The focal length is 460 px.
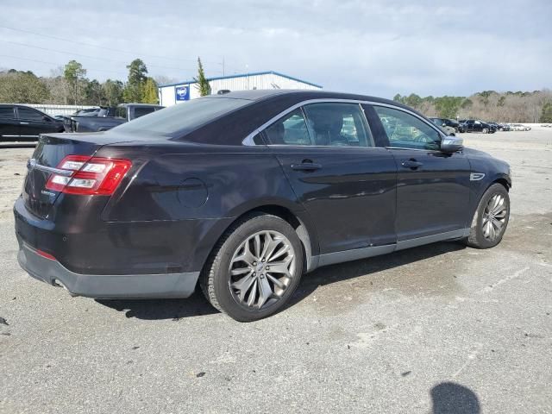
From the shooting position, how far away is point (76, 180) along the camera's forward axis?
2.67 m

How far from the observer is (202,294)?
3.74 m

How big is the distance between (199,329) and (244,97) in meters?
1.81

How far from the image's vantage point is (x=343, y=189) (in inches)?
140

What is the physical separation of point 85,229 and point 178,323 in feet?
3.27

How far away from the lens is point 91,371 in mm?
2600

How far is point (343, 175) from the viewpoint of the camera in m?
3.57

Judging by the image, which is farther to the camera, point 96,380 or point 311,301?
point 311,301

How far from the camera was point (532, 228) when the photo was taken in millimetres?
6273

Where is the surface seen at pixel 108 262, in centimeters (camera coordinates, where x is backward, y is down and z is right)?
(-270, 33, -99)

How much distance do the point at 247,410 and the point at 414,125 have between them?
3.16 meters

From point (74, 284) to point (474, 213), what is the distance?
401 cm

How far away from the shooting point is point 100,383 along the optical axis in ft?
8.16

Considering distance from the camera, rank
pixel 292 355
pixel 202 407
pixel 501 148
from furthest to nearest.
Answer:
pixel 501 148 > pixel 292 355 > pixel 202 407

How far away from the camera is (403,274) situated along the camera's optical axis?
430 centimetres

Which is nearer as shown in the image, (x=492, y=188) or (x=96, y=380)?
(x=96, y=380)

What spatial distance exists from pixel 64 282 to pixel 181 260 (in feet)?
2.31

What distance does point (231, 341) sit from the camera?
9.77 feet

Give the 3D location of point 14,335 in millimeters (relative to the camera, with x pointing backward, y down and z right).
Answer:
(-2994, 839, -1715)

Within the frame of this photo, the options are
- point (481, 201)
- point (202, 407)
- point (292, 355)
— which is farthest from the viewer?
point (481, 201)

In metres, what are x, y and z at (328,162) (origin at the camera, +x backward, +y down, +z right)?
(-3.50, -0.34, 0.40)

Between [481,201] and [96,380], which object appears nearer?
[96,380]

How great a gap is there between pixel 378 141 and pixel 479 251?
2.09 metres
